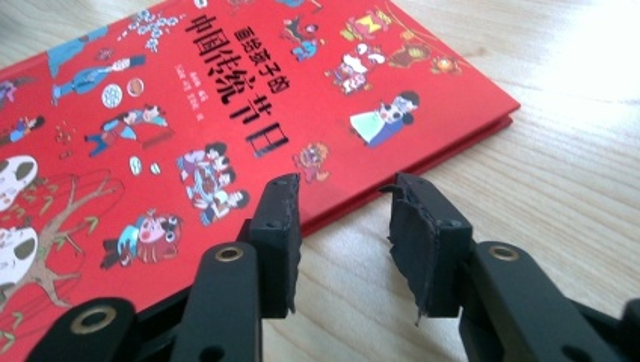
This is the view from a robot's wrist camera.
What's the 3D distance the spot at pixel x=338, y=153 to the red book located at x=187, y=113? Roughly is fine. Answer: Roughly 7 cm in a straight line.
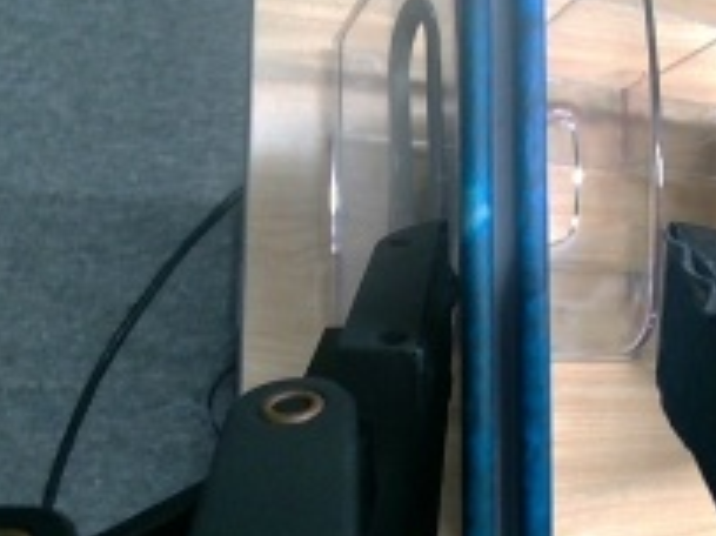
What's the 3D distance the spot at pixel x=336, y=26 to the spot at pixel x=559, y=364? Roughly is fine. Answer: Roughly 19 cm in a straight line.
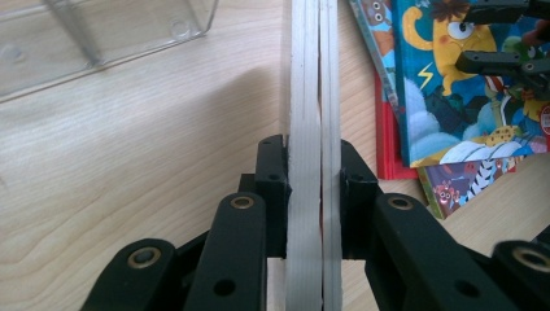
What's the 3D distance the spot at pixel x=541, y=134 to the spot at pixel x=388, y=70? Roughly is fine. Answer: Roughly 19 cm in a straight line.
